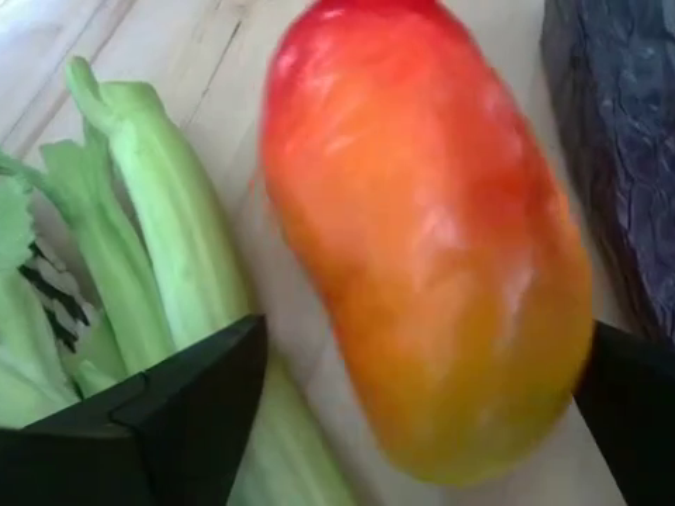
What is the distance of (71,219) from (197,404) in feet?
0.261

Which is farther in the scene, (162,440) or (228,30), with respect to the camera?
(228,30)

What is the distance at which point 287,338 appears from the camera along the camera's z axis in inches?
4.82

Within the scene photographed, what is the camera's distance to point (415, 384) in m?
0.075

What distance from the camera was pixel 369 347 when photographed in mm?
82

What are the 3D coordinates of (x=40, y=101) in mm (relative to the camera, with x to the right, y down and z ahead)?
(-101, -52, 163)

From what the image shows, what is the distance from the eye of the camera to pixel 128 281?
0.397 ft

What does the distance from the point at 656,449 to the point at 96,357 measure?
0.122m

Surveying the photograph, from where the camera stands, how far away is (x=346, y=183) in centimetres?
8.4

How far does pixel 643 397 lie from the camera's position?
7.5cm

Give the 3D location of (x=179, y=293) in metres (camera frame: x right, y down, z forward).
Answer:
(-0.036, 0.009, 0.108)

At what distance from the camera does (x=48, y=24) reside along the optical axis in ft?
0.580

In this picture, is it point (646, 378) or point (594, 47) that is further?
point (594, 47)

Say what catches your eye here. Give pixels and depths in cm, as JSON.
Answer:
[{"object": "red-orange pepper", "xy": [425, 241], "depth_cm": 7.6}]

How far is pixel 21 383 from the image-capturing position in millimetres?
107

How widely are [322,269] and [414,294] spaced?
21 millimetres

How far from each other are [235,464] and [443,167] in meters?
0.069

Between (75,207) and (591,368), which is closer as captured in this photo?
(591,368)
